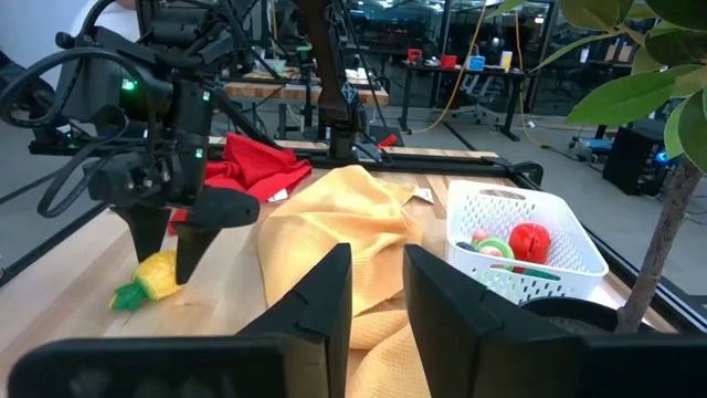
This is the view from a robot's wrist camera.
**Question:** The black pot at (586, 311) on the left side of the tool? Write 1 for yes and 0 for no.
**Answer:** 0

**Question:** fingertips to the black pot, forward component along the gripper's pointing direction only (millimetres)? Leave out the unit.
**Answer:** 122

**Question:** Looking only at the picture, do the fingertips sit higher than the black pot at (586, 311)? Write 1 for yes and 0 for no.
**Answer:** 1

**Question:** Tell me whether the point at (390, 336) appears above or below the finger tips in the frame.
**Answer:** below

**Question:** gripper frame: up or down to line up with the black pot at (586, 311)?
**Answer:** down

